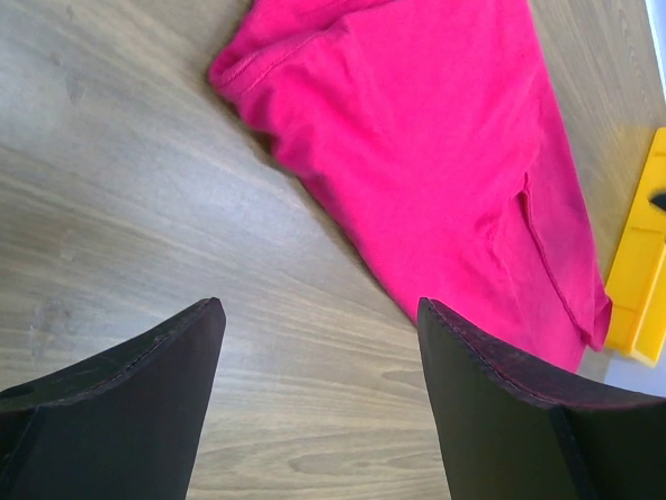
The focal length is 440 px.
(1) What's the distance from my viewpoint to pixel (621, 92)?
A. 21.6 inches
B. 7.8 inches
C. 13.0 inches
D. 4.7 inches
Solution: A
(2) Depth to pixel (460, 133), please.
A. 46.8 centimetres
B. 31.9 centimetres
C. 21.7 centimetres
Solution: B
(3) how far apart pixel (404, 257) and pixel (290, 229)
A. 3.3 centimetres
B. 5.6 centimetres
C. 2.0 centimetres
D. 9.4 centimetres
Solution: D
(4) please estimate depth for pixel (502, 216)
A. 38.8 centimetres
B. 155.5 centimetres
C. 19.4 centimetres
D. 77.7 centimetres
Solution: A
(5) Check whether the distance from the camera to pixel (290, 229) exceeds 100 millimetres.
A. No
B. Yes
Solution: B
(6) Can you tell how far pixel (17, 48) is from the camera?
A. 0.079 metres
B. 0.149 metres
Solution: B
